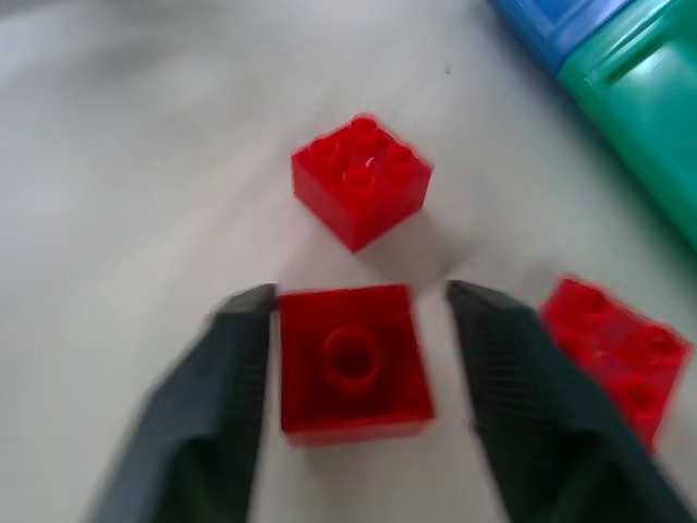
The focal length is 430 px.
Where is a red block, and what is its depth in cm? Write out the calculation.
Location: (359, 179)
Edge pixels: (320, 137), (402, 219)
Apparent size = sqrt((402 - 320)^2 + (219 - 137)^2) = 116 px
Physical size: about 3.8 cm
Depth = focal length * physical size / apparent size = 430 * 3.8 / 116 = 14.1 cm
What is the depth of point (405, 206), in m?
0.14
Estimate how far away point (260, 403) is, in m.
0.09
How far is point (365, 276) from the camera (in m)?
0.14
